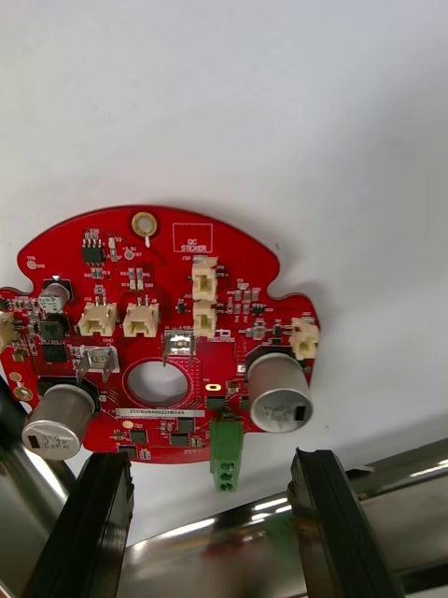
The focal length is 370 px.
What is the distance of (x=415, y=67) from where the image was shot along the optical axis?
89 mm

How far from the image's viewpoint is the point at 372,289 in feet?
0.353

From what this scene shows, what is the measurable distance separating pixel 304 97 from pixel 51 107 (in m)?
0.064

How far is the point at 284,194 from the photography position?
0.099 m

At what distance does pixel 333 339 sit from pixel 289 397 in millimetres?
31

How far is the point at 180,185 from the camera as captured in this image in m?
0.099

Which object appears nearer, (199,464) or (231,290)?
(231,290)

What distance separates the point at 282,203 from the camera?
0.100 metres

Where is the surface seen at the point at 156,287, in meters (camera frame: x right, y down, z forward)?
(-0.015, -0.001, 0.094)

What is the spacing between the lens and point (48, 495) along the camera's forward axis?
127 millimetres

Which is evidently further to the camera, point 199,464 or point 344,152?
point 199,464

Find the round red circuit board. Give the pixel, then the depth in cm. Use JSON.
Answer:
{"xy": [164, 337], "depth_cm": 10.1}

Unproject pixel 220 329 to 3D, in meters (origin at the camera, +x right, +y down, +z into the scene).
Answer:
(0.002, 0.011, 0.101)

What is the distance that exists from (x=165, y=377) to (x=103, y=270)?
4.0 centimetres

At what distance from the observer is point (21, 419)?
0.398ft

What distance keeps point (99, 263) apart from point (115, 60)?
0.164 feet

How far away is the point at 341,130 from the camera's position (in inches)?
3.70
